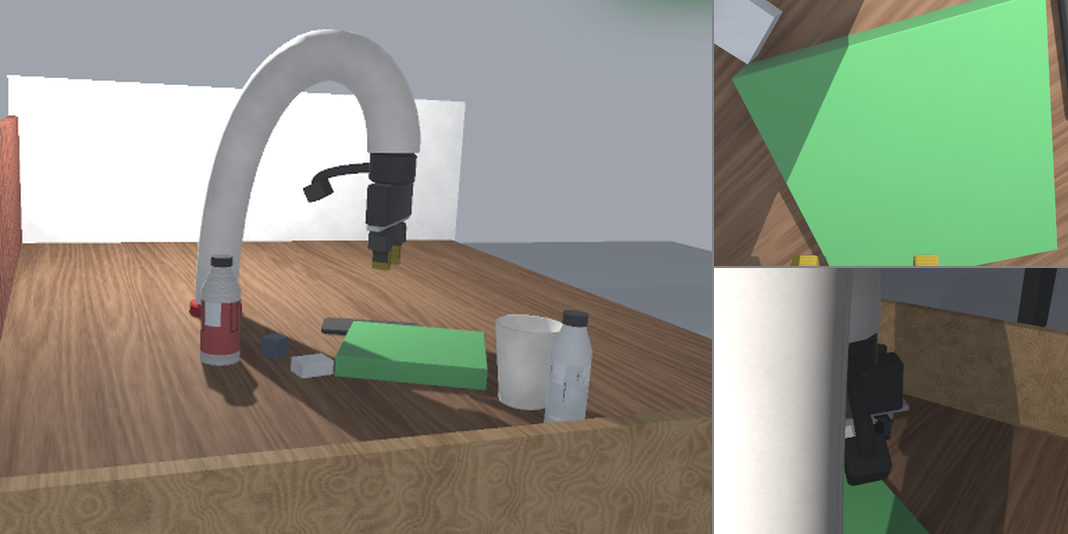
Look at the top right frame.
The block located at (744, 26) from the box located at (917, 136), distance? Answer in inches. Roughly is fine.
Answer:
5
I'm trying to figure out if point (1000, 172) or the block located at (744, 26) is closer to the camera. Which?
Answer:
block located at (744, 26)
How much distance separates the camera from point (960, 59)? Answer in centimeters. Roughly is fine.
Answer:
21
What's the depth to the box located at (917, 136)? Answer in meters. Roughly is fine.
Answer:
0.23
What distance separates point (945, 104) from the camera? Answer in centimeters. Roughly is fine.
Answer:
22
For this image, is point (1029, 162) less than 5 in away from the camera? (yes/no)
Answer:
No.
